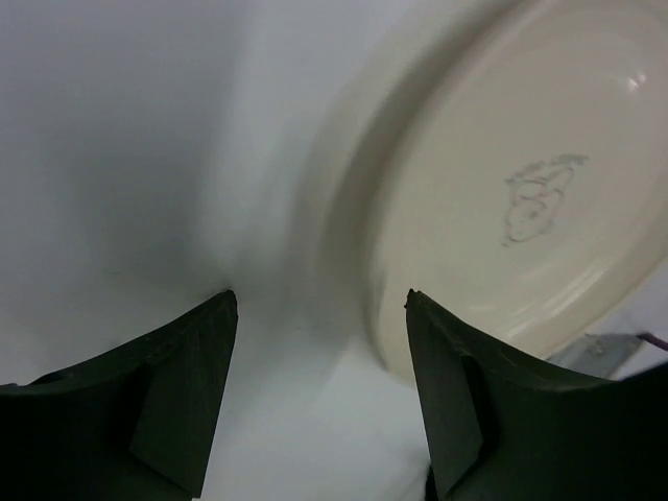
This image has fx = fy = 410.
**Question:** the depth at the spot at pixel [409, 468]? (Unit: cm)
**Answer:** 32.6 centimetres

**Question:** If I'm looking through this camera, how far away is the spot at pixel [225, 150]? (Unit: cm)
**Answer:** 11.8 centimetres

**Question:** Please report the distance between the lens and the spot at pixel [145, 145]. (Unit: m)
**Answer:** 0.109 metres

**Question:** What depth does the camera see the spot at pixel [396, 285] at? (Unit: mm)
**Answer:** 179 millimetres

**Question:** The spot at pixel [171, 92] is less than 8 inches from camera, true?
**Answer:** yes

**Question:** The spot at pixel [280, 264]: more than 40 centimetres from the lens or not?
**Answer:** no

